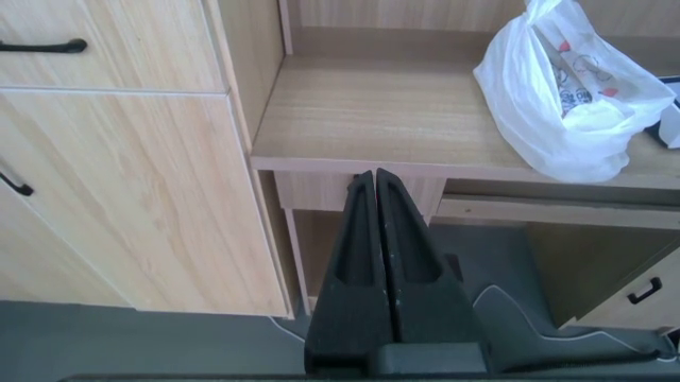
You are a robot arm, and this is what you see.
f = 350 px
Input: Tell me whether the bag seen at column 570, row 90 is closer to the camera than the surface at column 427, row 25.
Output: Yes.
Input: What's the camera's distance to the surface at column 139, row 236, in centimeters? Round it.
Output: 68 centimeters, roughly.
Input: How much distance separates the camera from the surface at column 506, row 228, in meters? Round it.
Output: The camera is 1.23 meters from the surface at column 506, row 228.
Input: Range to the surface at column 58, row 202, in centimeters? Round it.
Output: I'd say 62 centimeters.
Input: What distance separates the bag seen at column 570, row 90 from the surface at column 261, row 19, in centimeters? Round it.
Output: That's roughly 55 centimeters.
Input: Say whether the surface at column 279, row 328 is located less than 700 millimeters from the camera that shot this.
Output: No.
